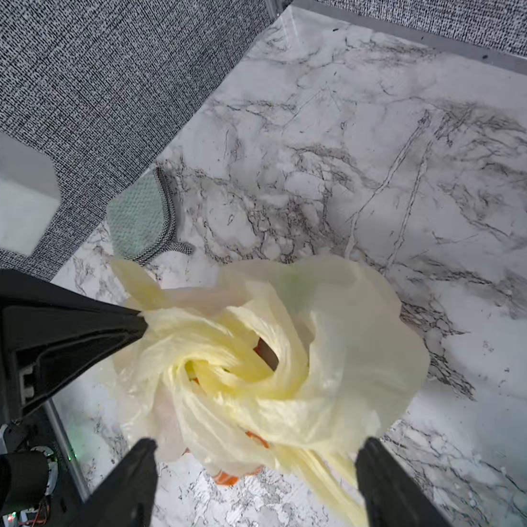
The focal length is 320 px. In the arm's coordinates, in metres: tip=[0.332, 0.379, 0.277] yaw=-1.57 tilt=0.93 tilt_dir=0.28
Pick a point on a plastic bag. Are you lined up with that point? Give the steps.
Plastic bag: at (202, 395)
Spot straight below the gripper: (320, 449)
Error right in the picture: about -0.066 m
Error up in the picture: about 0.026 m
Picture right, in the arm's axes = (cos(yaw), sin(yaw)) = (cos(-1.57), sin(-1.57)) = (0.001, -1.000)
Picture up, in the arm's axes = (-sin(yaw), cos(yaw)) = (1.000, 0.001)
Move = error right * picture right + error up * picture up = -0.066 * (0.001, -1.000) + 0.026 * (1.000, 0.001) = (0.026, 0.066) m
New position = tip + move = (0.332, 0.379) + (0.026, 0.066) = (0.358, 0.445) m
Length of the move = sqrt(0.026^2 + 0.066^2) = 0.071 m
Lined up (within 0.02 m)? 0.071 >= 0.02, so no
